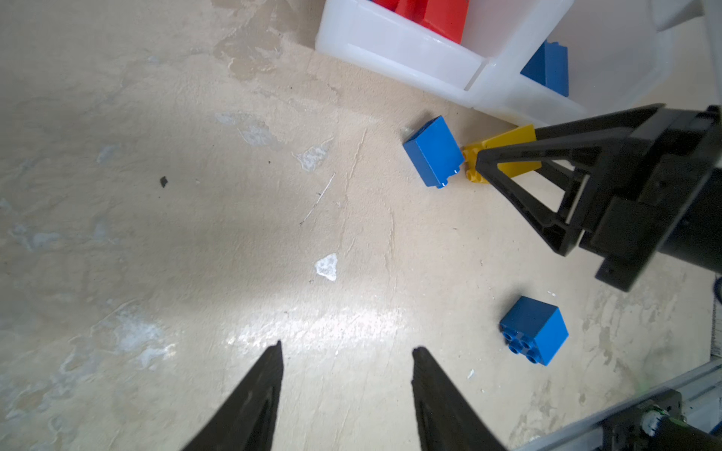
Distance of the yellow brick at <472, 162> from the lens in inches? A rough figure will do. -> 8 inches.
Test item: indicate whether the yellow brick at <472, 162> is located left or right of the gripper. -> Right.
